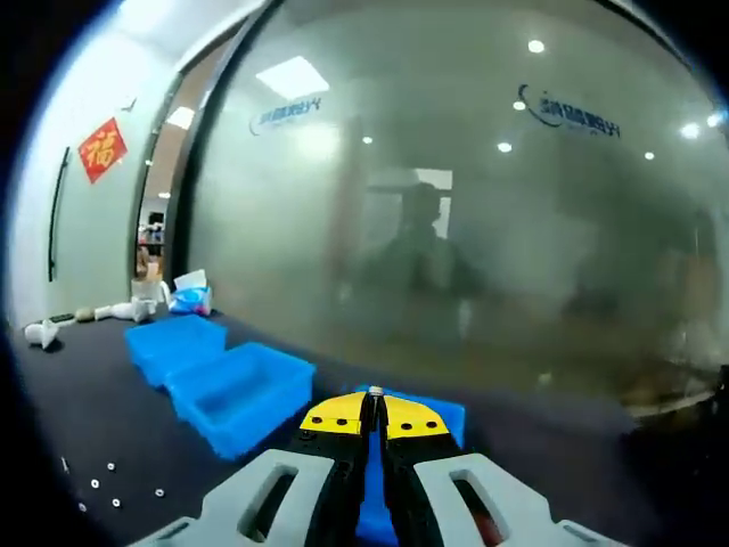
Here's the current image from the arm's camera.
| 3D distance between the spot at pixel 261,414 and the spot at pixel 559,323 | 433mm. |
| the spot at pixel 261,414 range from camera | 190mm. |
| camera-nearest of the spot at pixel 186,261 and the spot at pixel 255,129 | The spot at pixel 255,129. |
